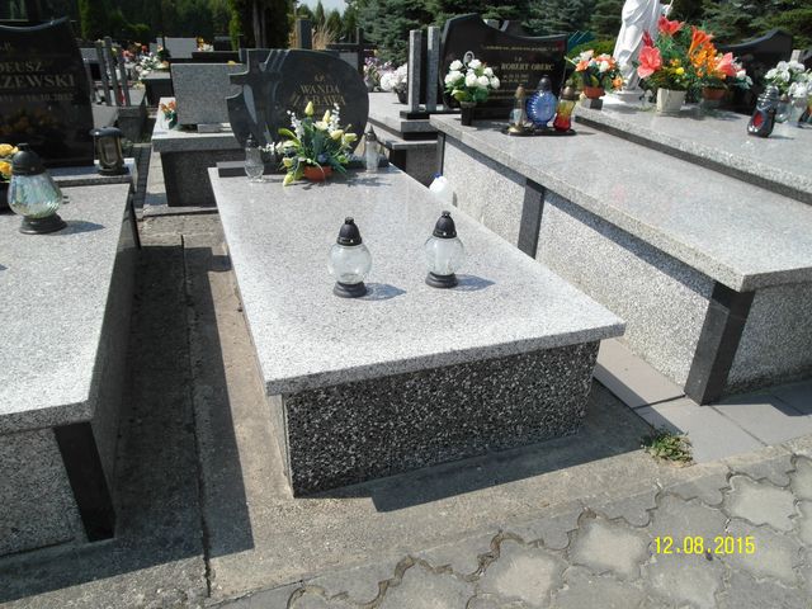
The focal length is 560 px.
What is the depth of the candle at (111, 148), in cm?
272.5
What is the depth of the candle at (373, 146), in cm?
331.2
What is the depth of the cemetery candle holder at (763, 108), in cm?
356.0
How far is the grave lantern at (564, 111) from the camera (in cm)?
352.7
